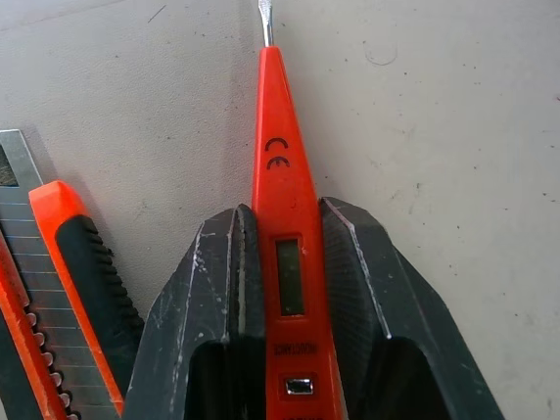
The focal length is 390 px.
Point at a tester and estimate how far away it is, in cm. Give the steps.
Location: (276, 189)
Edge pixels: (255, 214), (319, 210)
Size in the image = sqrt((319 - 255)^2 + (214 - 210)^2) = 64 px
Physical size ≈ 1.5 cm
Depth = focal length * physical size / size in the image = 390 * 1.5 / 64 = 9.1 cm
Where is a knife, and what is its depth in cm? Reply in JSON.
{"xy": [31, 297], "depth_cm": 9.1}
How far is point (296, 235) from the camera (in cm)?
8.8
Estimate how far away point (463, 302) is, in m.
0.095
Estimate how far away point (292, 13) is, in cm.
10.9
